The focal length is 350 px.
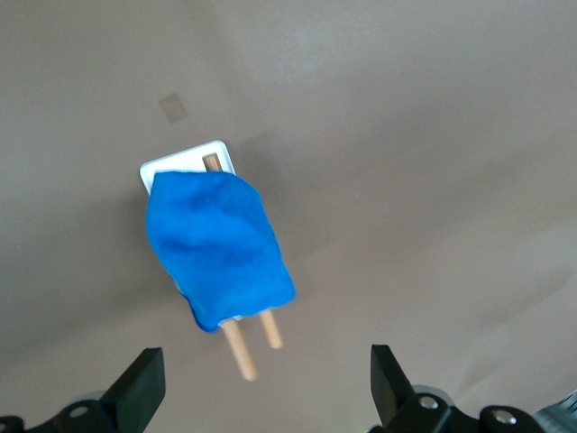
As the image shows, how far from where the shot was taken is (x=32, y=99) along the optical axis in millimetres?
361

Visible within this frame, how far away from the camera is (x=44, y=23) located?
34.9 centimetres

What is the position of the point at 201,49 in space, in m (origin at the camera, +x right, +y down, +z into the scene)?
(-0.103, -0.197, 0.400)

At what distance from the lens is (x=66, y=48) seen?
35.9 centimetres

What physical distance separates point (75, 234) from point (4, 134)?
0.123 m

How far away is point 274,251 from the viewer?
336 millimetres

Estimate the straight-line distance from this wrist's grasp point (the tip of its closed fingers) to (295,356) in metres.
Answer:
0.420

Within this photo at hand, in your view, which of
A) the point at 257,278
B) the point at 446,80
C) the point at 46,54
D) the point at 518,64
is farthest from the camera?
the point at 518,64

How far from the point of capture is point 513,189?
0.619m

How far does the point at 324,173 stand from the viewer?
1.610 feet

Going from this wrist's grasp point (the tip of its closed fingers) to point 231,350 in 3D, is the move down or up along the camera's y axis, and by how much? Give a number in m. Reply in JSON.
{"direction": "down", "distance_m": 0.129}

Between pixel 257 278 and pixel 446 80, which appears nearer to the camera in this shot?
pixel 257 278

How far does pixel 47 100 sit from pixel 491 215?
674 mm

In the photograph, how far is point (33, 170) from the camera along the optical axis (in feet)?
1.235

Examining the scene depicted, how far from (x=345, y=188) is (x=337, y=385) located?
0.345 m

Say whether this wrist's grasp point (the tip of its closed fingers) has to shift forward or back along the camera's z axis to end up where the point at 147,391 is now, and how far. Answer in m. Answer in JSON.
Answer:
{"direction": "back", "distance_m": 0.032}

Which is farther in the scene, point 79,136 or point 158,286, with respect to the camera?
point 158,286

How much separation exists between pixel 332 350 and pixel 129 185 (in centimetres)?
40.0

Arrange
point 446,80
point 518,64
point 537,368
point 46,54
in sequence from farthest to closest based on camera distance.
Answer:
point 537,368 → point 518,64 → point 446,80 → point 46,54

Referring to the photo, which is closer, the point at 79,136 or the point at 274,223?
the point at 79,136

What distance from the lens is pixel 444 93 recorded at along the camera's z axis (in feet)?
1.715

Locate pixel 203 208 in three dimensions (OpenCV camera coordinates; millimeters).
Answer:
(-76, -10, 304)

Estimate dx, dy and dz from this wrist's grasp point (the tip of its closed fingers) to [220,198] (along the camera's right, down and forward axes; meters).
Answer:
(-0.053, -0.082, 0.149)

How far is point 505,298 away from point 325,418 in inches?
16.55

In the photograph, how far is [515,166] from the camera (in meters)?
0.607

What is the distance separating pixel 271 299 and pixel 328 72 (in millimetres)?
301

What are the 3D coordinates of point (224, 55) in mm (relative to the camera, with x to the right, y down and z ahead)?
(-79, -194, 410)
